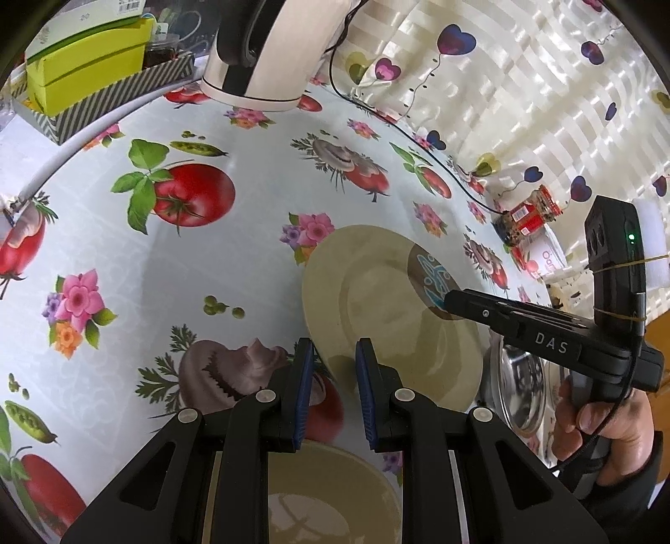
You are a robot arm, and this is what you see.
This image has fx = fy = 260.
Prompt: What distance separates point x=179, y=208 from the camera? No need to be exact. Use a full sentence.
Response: The camera depth at point x=179, y=208 is 156 millimeters.

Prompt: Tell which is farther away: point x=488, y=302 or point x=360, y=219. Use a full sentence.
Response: Of point x=488, y=302 and point x=360, y=219, the camera is farther from point x=360, y=219.

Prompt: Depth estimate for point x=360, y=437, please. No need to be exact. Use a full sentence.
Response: The camera sees point x=360, y=437 at a depth of 143 millimeters.

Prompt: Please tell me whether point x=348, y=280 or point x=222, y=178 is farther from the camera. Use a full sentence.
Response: Of point x=348, y=280 and point x=222, y=178, the one farther from the camera is point x=222, y=178.

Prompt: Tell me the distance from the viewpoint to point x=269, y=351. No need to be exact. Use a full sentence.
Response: Point x=269, y=351 has a depth from the camera of 145 millimeters.

